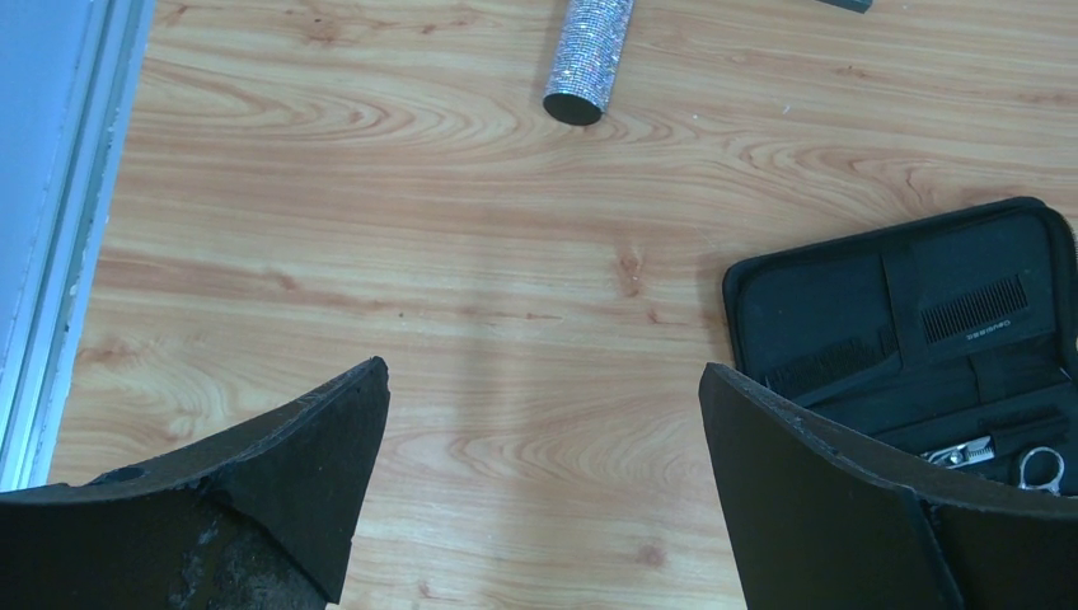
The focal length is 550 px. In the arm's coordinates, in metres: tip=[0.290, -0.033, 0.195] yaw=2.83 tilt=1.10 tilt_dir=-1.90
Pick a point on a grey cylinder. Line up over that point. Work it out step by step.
Grey cylinder: pixel (589, 94)
Where the gripper would land: (530, 403)
Offset right in the picture: about 0.029 m
Offset up in the picture: about 0.180 m
Picture right, in the arm's axes = (cos(yaw), sin(yaw)) = (cos(2.83), sin(2.83)) = (-0.952, 0.307)
Picture up, in the arm's axes = (-sin(yaw), cos(yaw)) = (-0.307, -0.952)
Move = offset right * picture right + offset up * picture up = 0.029 * (-0.952, 0.307) + 0.180 * (-0.307, -0.952) = (-0.083, -0.162) m
Goal = tip + move = (0.290, -0.033) + (-0.083, -0.162) = (0.207, -0.195) m
Distance to move = sqrt((-0.083)^2 + (-0.162)^2) = 0.182 m
Lined up before the move (within 0.02 m)? 0.182 >= 0.02, so no
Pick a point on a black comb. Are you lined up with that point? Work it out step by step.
Black comb: pixel (997, 299)
Where the gripper would land: (530, 403)
Offset right in the picture: about 0.288 m
Offset up in the picture: about 0.068 m
Picture right, in the arm's axes = (cos(yaw), sin(yaw)) = (cos(2.83), sin(2.83)) = (-0.952, 0.307)
Picture up, in the arm's axes = (-sin(yaw), cos(yaw)) = (-0.307, -0.952)
Move = offset right * picture right + offset up * picture up = 0.288 * (-0.952, 0.307) + 0.068 * (-0.307, -0.952) = (-0.295, 0.024) m
Goal = tip + move = (0.290, -0.033) + (-0.295, 0.024) = (-0.005, -0.009) m
Distance to move = sqrt((-0.295)^2 + 0.024^2) = 0.296 m
Lined up (within 0.02 m)? 0.296 >= 0.02, so no
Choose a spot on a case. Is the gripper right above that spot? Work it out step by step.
Case: pixel (904, 323)
Where the gripper would land: (530, 403)
Offset right in the picture: about 0.225 m
Offset up in the picture: about 0.051 m
Picture right, in the arm's axes = (cos(yaw), sin(yaw)) = (cos(2.83), sin(2.83)) = (-0.952, 0.307)
Picture up, in the arm's axes = (-sin(yaw), cos(yaw)) = (-0.307, -0.952)
Move = offset right * picture right + offset up * picture up = 0.225 * (-0.952, 0.307) + 0.051 * (-0.307, -0.952) = (-0.230, 0.021) m
Goal = tip + move = (0.290, -0.033) + (-0.230, 0.021) = (0.060, -0.012) m
Distance to move = sqrt((-0.230)^2 + 0.021^2) = 0.231 m
Lined up (within 0.02 m)? 0.231 >= 0.02, so no
